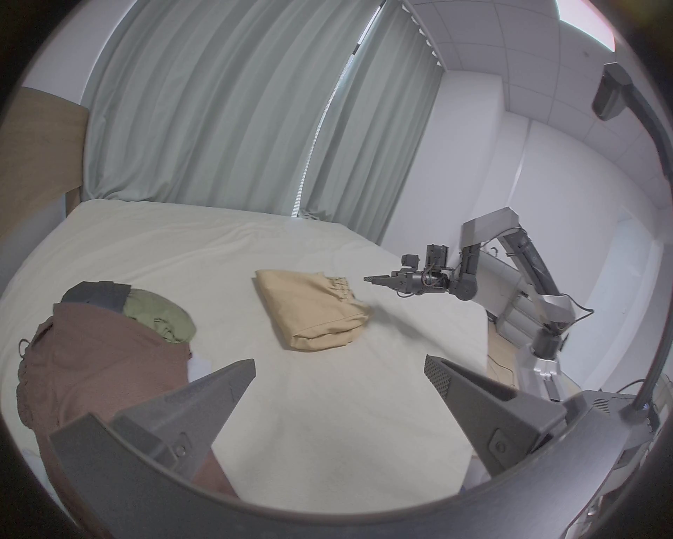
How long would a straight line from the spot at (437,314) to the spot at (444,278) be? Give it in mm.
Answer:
approximately 310 millimeters
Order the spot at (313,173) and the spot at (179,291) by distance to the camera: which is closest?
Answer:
the spot at (179,291)
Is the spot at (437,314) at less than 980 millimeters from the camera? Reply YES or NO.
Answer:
YES
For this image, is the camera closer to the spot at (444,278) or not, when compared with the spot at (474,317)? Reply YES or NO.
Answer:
YES
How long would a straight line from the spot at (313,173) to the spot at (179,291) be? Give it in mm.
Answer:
approximately 1293 millimeters
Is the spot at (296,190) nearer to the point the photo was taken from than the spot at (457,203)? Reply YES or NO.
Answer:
YES
